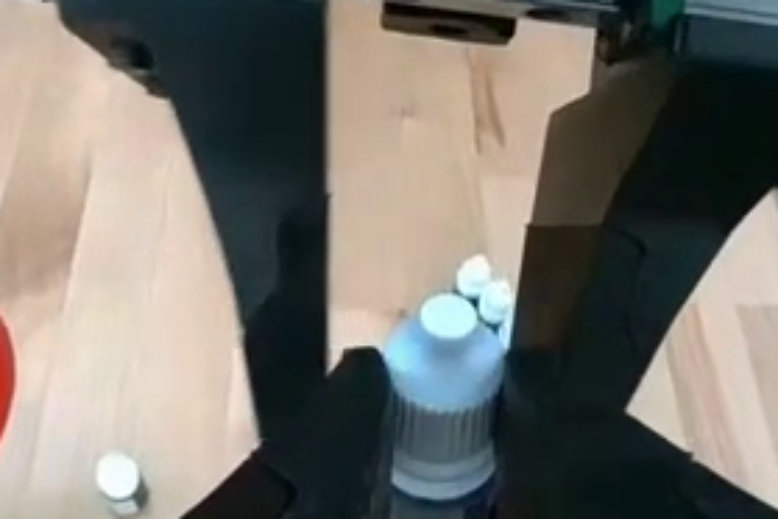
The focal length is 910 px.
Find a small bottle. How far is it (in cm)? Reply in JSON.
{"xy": [444, 350], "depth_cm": 10.3}
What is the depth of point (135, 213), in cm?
52.6
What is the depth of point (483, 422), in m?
0.105
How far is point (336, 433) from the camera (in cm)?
8.1
